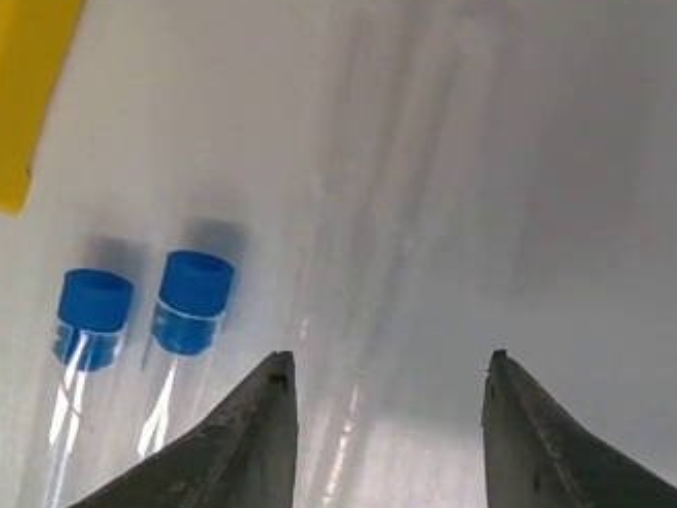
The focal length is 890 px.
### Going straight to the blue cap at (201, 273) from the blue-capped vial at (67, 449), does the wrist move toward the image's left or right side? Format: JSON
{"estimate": "right"}

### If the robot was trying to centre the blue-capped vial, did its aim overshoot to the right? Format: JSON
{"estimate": "yes"}

